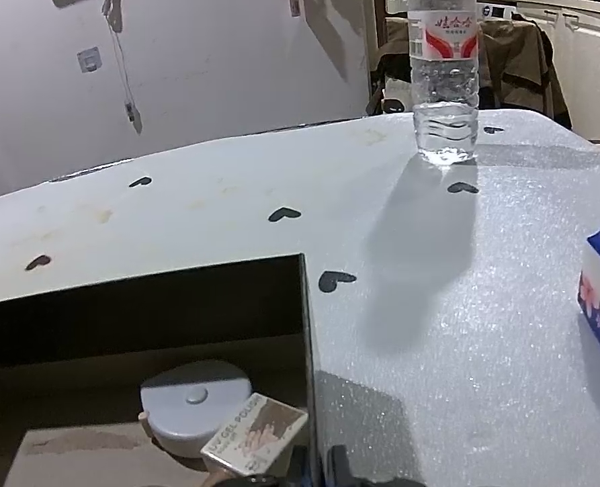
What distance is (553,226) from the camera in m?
0.34

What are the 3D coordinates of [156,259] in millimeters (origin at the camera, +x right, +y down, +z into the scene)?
(-110, 10, 375)

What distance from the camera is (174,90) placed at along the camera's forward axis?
1127 millimetres

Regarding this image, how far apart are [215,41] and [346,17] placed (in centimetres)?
30.1

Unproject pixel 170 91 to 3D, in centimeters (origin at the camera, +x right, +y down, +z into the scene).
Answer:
(-30.3, -36.6, 112.6)

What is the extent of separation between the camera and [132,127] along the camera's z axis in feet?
3.78

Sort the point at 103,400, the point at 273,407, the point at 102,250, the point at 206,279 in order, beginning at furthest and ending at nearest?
the point at 102,250, the point at 103,400, the point at 206,279, the point at 273,407

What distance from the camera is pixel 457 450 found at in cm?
18.9

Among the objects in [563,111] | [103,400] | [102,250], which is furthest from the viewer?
[563,111]

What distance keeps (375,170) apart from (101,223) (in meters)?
0.27

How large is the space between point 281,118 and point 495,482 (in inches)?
42.91

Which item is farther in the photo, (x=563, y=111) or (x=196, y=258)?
(x=563, y=111)

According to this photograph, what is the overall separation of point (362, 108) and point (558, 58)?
4.328ft

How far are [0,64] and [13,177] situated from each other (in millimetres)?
305

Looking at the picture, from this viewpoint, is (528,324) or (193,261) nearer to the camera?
(528,324)

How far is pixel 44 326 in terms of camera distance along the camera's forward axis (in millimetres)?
230

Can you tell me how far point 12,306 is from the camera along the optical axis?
0.736ft

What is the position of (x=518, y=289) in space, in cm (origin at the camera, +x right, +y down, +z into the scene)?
(13.1, 2.4, 28.1)

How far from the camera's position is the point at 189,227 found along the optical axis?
0.41 m

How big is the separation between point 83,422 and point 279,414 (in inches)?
4.40

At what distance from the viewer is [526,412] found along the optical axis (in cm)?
19.9

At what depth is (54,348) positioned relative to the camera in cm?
23.6

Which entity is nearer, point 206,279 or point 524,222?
point 206,279
